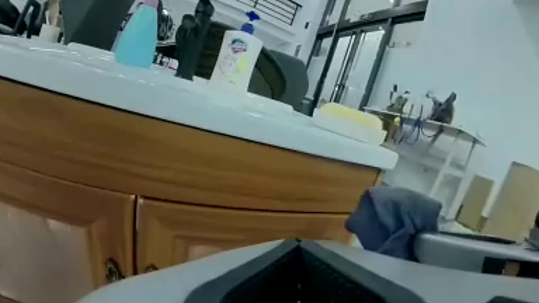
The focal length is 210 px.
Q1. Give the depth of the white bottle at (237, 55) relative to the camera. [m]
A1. 0.455

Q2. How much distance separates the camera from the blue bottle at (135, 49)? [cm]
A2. 35.4

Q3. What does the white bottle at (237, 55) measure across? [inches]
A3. 3.3

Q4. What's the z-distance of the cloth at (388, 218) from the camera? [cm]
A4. 16.8

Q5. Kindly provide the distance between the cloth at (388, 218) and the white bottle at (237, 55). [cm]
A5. 43.7

